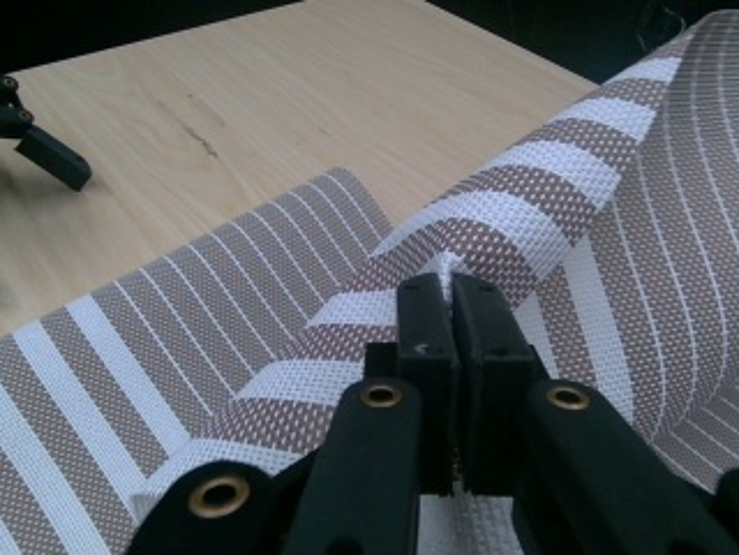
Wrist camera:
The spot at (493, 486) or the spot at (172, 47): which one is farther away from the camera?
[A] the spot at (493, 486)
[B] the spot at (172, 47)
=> [B] the spot at (172, 47)
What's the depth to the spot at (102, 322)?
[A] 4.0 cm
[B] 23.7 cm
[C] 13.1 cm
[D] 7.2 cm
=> [B] 23.7 cm
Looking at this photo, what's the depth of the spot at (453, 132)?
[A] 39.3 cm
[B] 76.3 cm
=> [A] 39.3 cm
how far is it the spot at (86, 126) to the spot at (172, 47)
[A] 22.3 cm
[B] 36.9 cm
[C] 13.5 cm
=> [C] 13.5 cm
